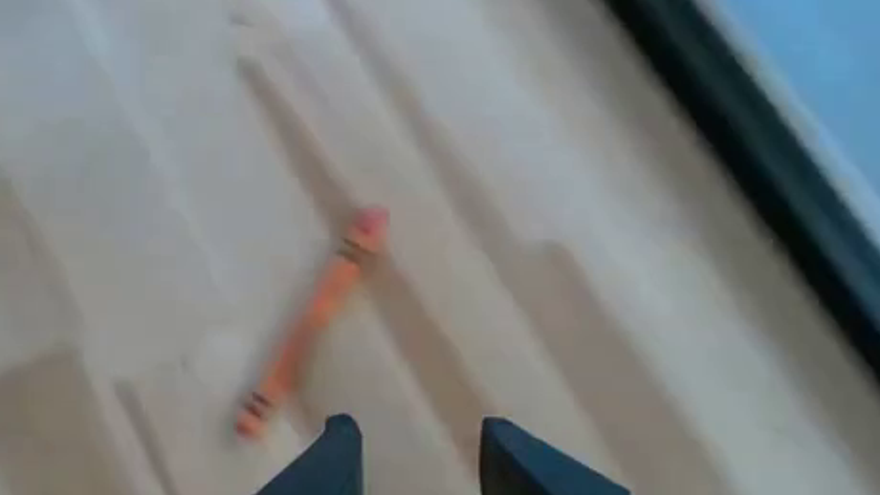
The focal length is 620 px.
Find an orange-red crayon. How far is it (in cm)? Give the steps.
Position in the image: (362, 243)
Edges: (240, 433), (383, 209)
Apparent size = sqrt((383 - 240)^2 + (433 - 209)^2) = 266 px
Real size: about 9.3 cm
Depth = focal length * real size / apparent size = 620 * 9.3 / 266 = 21.7 cm
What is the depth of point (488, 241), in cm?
22.3
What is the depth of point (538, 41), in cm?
24.1
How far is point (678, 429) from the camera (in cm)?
21.2
